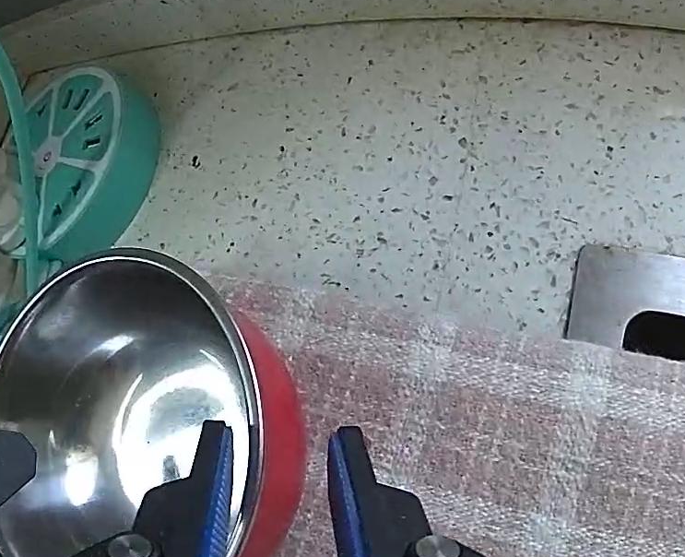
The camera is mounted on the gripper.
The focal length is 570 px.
Query: At what distance from the camera does the point at (684, 77) appear? I need it in centimeters. Use a full sentence.
Result: The point at (684, 77) has a depth from the camera of 18.2 cm.
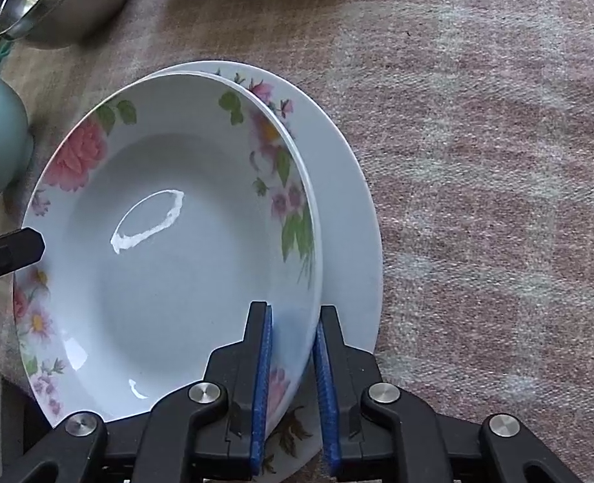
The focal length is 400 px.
Query: At what distance from the camera does the point at (411, 199) appear? I need it in centimeters. Use a full sentence.
Result: The point at (411, 199) has a depth from the camera of 15.1 cm.
